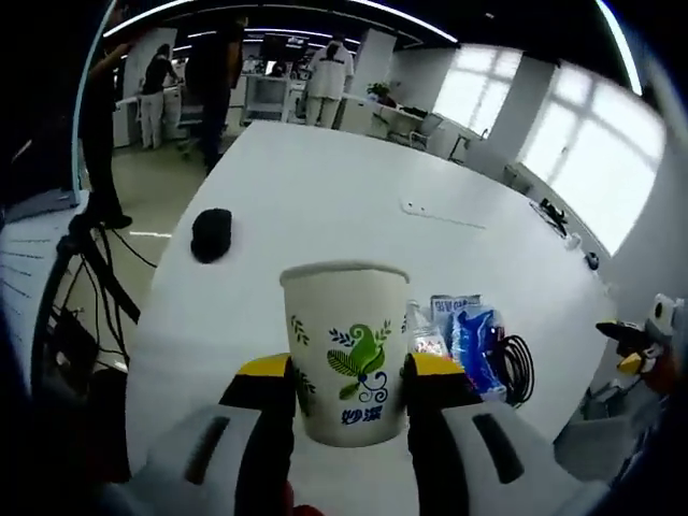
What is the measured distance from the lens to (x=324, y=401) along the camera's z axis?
8.0 centimetres

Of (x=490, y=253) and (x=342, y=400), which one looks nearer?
(x=342, y=400)

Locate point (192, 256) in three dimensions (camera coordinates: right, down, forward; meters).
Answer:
(-0.222, -0.001, 0.263)

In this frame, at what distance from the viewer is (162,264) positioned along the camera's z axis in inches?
9.28

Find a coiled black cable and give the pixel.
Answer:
[516, 368]

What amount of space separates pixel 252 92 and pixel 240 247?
234.1cm

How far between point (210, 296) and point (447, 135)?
11.546 ft

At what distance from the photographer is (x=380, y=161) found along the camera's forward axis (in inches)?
27.47

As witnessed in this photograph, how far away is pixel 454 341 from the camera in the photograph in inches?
10.14

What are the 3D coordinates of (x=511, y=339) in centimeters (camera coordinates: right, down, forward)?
(25.2, 13.0, 27.4)

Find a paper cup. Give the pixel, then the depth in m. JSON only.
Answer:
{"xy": [346, 349], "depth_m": 0.082}

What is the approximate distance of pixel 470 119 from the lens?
2821 millimetres

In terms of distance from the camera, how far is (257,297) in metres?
0.255

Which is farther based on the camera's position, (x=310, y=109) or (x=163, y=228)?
(x=310, y=109)

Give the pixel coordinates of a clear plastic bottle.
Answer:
(426, 335)

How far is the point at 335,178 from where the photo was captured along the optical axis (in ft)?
1.710

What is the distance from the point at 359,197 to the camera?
1.594 ft

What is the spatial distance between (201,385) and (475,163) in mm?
2028

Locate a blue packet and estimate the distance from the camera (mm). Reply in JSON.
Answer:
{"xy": [470, 342], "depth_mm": 256}

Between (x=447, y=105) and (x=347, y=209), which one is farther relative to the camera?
(x=447, y=105)

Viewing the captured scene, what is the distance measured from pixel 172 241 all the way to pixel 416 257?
0.408 metres
